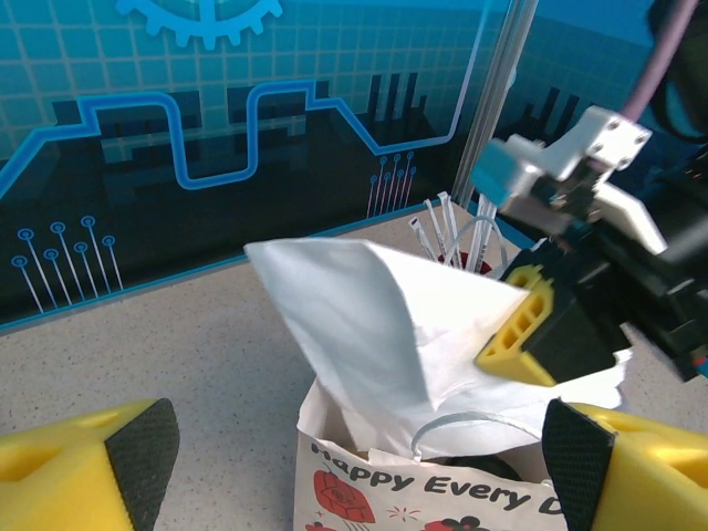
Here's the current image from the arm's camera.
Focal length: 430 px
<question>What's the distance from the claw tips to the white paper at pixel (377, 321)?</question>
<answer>136 mm.</answer>
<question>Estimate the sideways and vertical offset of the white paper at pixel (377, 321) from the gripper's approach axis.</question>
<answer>Right 9 mm, then down 58 mm.</answer>
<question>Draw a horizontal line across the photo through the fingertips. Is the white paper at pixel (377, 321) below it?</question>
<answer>No.</answer>
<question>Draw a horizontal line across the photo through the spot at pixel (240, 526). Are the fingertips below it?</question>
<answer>No.</answer>
